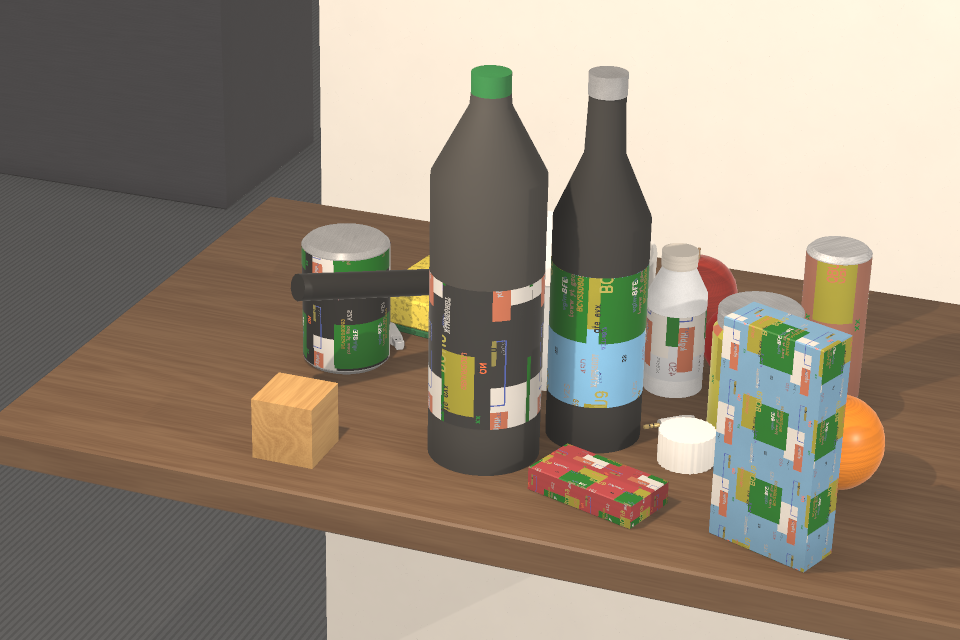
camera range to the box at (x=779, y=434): 1.5 meters
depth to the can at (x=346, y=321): 1.8 meters
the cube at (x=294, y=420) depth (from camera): 1.7 meters
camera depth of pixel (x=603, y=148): 1.6 meters
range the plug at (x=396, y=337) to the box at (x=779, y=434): 0.5 meters
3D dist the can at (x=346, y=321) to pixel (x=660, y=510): 0.3 meters
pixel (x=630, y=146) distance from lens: 2.2 meters
